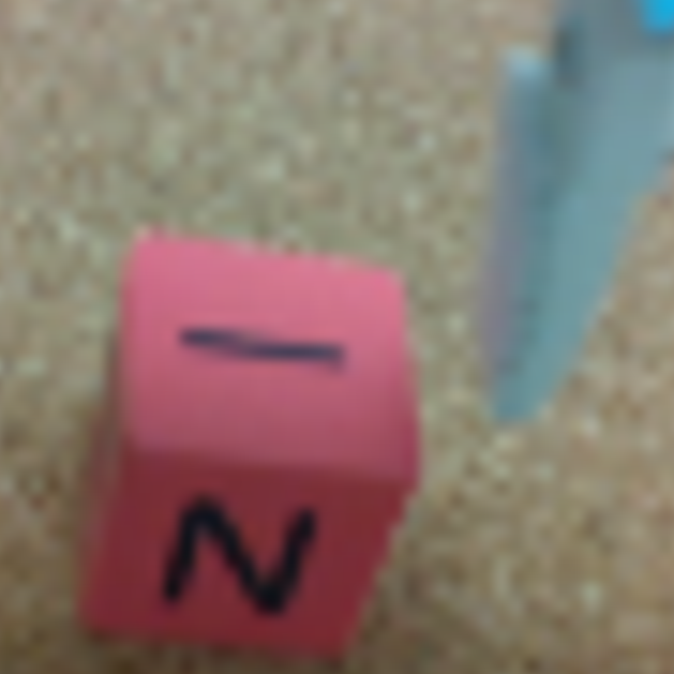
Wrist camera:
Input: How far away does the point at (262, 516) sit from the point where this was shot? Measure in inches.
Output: 7 inches.
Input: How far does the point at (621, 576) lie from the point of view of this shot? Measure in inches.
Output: 9 inches.
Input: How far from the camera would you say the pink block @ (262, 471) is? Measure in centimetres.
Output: 17 centimetres.
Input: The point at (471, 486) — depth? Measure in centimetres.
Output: 22 centimetres.
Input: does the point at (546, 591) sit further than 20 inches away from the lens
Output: No.
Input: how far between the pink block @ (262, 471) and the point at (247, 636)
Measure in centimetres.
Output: 3 centimetres.
